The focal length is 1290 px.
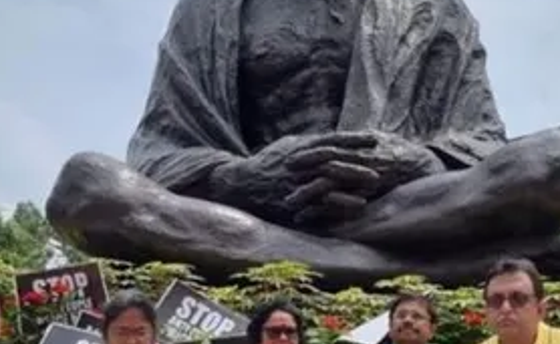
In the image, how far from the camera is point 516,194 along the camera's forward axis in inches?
267

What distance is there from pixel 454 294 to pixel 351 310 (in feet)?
1.66

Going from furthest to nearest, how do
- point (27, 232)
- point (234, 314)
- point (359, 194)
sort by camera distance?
1. point (27, 232)
2. point (359, 194)
3. point (234, 314)

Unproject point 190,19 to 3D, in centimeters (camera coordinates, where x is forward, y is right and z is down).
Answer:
(831, -58, -99)

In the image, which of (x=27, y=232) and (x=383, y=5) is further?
(x=27, y=232)

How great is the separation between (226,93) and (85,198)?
4.66ft

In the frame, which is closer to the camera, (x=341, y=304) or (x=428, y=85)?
(x=341, y=304)

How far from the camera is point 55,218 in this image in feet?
23.2

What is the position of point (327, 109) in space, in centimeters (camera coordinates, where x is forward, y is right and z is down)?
(793, 29, -38)

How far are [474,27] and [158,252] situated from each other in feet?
9.37

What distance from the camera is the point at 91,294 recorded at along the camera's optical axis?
6.21 meters

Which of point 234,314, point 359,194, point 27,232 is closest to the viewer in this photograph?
point 234,314

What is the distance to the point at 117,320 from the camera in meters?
4.39

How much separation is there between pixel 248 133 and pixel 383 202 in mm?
1297

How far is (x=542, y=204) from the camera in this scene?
6795mm

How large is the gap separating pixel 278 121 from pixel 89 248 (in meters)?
1.54

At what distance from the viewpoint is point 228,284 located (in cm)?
698

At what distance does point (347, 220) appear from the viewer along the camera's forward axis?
7.11 metres

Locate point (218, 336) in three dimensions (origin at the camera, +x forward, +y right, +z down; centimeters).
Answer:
(583, -28, 74)

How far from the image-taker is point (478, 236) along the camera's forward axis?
6.99 m

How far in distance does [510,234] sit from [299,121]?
160 centimetres

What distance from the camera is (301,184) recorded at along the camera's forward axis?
7136mm

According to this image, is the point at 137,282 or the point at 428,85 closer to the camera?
the point at 137,282
